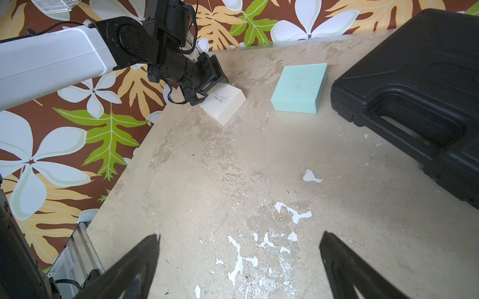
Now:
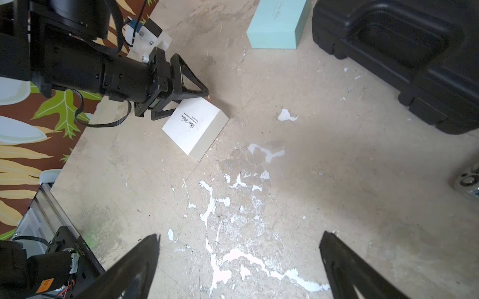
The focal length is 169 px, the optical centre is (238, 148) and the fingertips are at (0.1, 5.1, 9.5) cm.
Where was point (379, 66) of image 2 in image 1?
[400, 142]
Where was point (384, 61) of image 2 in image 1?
[404, 137]
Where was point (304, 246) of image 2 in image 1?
out of view
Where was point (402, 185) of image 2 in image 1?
[441, 263]
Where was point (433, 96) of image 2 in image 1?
[459, 177]
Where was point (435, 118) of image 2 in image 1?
[465, 196]
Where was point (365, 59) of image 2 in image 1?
[385, 133]
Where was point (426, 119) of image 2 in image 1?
[456, 195]
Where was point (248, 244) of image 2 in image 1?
out of view
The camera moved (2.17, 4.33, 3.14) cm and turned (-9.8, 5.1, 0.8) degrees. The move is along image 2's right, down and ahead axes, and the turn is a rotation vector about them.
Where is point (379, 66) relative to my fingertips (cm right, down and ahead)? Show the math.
Match in image 1: (400, 142)
Lens distortion: small, but non-square pixels can throw off triangulation
Depth by eye ≈ 20.6 cm
Right of the camera ≈ 17.4 cm
Down from the camera ≈ -9.4 cm
Offset = (right, down, depth) - fingertips = (17.4, -9.4, 20.6) - (0.1, 5.1, 9.5) = (17.3, -14.5, 11.1) cm
Is that point where the fingertips would close? no
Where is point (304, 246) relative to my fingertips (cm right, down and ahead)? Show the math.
Match in image 1: out of view, so can't triangulate
Depth by eye ≈ 21.5 cm
Right of the camera ≈ 8.5 cm
Down from the camera ≈ 11.6 cm
Offset = (right, down, depth) - fingertips = (8.5, 11.6, 21.5) - (0.1, 5.1, 9.5) = (8.4, 6.5, 12.0) cm
Is that point where the fingertips would close? no
